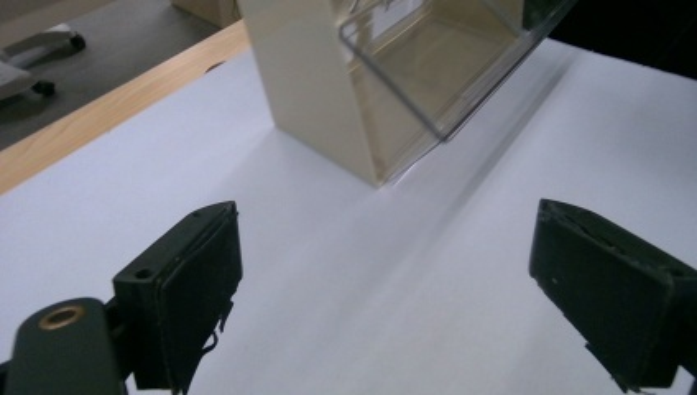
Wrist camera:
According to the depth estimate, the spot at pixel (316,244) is 268 millimetres from the camera.
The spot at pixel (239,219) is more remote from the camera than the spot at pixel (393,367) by 69 millimetres.
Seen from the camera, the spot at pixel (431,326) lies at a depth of 228 millimetres.
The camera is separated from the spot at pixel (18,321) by 245 millimetres.
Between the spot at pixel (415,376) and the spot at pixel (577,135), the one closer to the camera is the spot at pixel (415,376).
